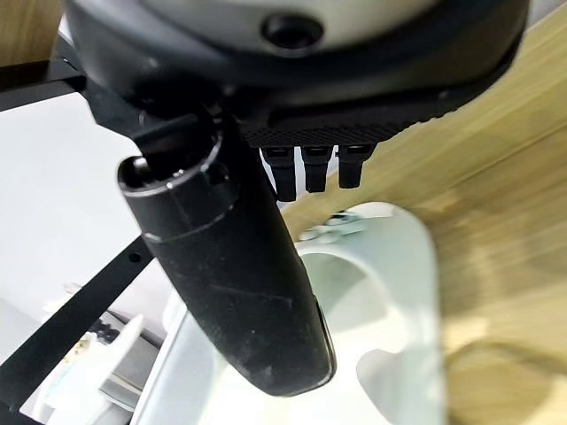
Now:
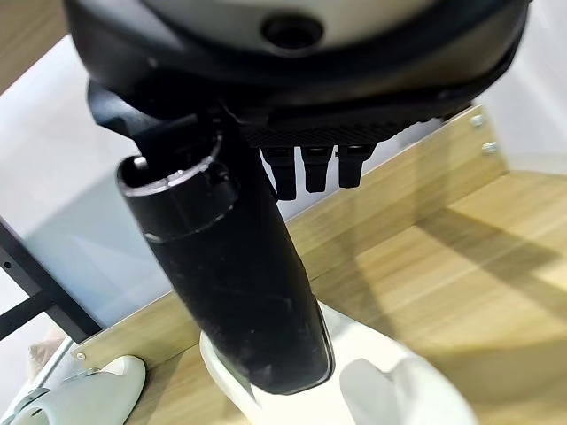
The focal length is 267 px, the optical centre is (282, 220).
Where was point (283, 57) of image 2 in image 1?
on the gripper
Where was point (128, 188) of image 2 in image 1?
on the gripper
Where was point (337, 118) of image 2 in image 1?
on the gripper
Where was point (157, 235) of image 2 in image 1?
on the gripper
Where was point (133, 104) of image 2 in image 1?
on the gripper
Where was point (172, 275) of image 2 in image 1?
on the gripper
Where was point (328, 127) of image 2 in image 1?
on the gripper
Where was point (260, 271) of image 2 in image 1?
on the gripper
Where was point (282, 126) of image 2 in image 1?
on the gripper
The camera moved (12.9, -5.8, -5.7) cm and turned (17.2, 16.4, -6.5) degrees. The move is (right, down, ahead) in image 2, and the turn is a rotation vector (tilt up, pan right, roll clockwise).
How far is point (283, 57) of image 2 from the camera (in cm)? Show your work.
In image 1: it moves with the camera, so can't triangulate
Estimated depth ≈ 4.6 cm
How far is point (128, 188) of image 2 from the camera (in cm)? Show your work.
In image 1: it moves with the camera, so can't triangulate
Estimated depth ≈ 5.8 cm
